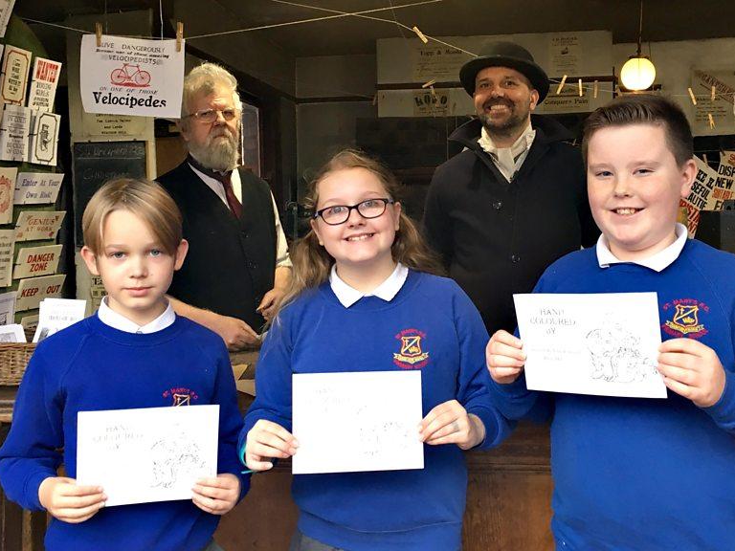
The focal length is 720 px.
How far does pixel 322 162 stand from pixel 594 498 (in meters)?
0.90

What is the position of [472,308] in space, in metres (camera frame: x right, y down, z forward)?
(0.22, 0.07, 1.53)

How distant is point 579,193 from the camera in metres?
2.35

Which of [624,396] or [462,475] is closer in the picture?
[624,396]

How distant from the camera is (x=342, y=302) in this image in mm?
1503

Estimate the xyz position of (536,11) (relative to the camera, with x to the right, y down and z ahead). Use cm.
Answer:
(144, -225, 608)

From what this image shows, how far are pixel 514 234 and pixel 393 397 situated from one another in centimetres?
117

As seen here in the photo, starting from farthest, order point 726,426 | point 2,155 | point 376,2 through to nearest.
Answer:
point 376,2 > point 2,155 > point 726,426

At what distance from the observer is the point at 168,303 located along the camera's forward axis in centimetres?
154

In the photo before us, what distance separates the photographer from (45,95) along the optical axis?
367 centimetres

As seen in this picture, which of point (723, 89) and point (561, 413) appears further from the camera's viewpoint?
point (723, 89)

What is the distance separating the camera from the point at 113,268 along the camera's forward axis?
1.45 meters

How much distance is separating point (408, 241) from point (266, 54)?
5.57 meters

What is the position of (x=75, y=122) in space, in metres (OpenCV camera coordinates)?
(-1.89, -0.99, 4.78)

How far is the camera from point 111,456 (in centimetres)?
136

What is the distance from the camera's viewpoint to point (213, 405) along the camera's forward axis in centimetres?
139

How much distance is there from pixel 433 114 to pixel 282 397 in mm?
5942

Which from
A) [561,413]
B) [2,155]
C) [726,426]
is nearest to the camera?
[726,426]

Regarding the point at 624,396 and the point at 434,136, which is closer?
the point at 624,396

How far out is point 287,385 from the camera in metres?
1.51

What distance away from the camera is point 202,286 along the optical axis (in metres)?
2.49

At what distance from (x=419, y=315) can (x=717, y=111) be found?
677cm

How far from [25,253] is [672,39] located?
627 centimetres
